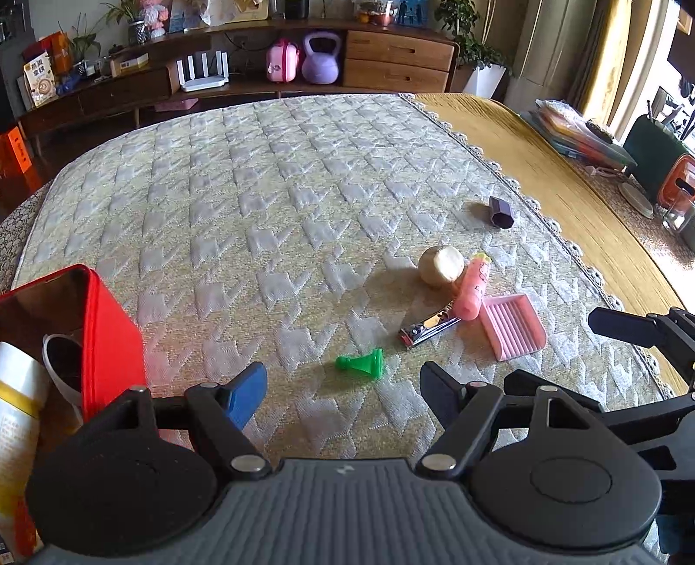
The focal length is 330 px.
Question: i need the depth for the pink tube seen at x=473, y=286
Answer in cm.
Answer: 19.5 cm.

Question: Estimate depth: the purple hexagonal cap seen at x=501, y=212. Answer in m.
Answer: 0.254 m.

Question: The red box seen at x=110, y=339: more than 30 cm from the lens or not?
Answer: No.

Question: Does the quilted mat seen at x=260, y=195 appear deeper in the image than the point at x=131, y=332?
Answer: Yes.

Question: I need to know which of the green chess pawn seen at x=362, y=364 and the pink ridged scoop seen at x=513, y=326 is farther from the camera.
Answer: The pink ridged scoop.

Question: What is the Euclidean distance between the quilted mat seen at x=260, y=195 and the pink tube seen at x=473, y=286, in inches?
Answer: 7.3 in.

